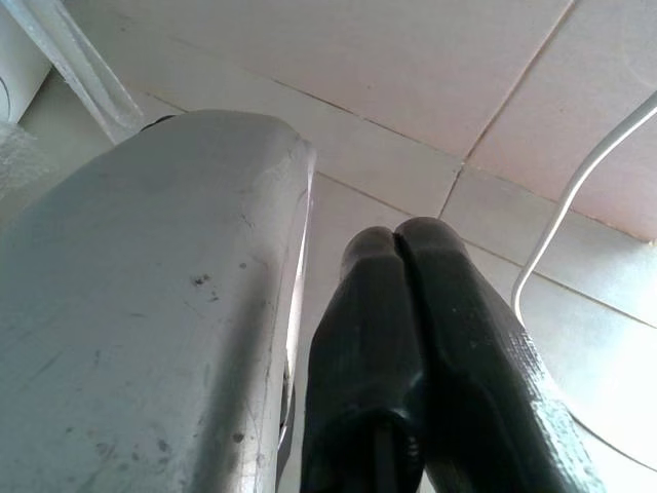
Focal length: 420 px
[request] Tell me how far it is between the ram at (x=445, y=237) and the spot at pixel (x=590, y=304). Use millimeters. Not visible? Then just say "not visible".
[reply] not visible
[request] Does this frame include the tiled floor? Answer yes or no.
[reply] Yes
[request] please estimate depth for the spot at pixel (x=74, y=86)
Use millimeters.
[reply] 393 millimeters
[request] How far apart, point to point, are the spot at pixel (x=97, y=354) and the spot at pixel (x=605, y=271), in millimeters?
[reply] 504 millimeters
